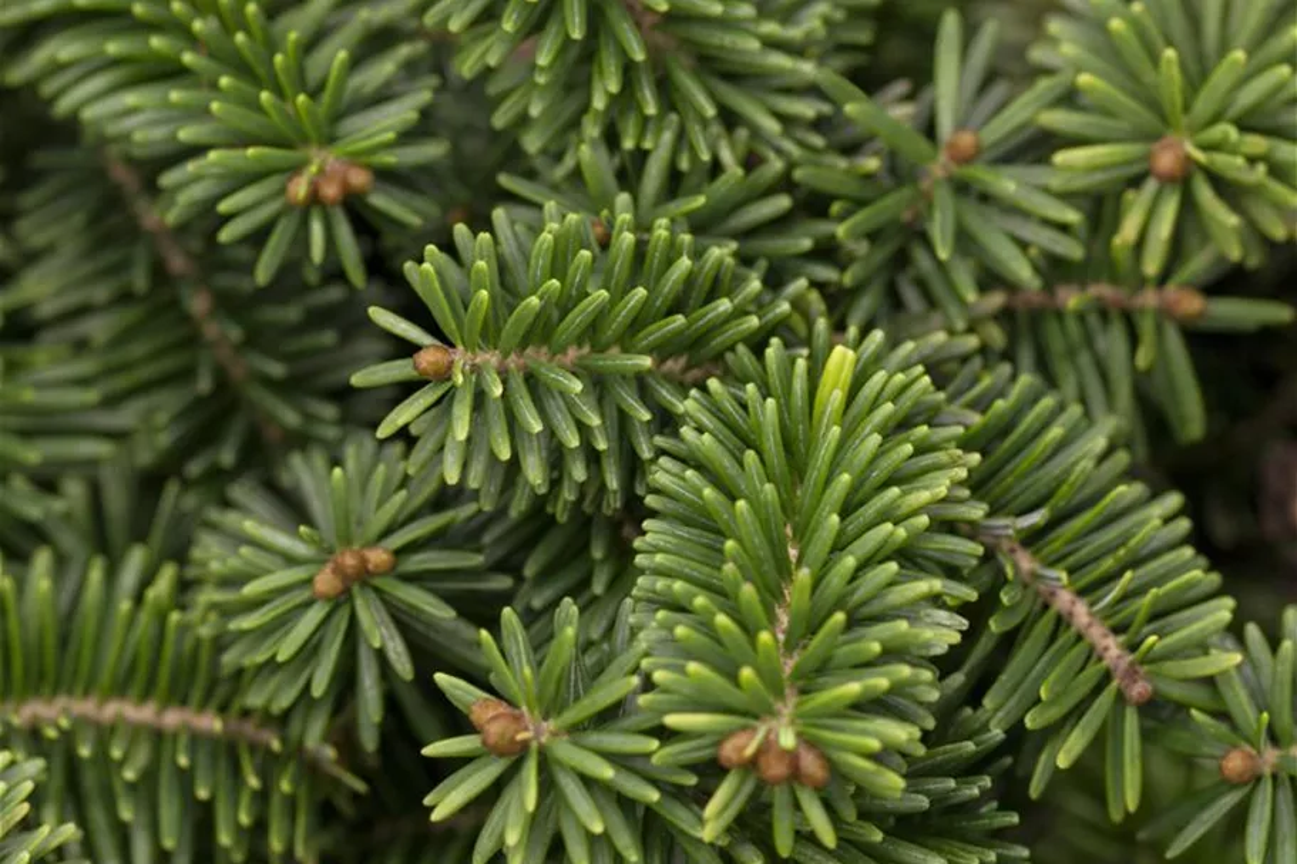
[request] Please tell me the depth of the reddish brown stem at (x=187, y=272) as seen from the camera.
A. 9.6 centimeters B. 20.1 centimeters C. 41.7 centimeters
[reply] C.
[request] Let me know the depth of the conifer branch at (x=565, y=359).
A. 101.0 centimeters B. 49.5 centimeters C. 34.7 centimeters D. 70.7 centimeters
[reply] C.
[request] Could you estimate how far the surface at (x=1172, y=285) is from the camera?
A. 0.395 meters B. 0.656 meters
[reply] A.
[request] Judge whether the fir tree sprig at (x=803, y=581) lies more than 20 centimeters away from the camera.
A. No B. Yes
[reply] B.
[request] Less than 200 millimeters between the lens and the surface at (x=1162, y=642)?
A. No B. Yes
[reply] A.
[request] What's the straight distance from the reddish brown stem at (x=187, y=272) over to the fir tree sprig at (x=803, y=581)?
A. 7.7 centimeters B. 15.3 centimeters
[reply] B.
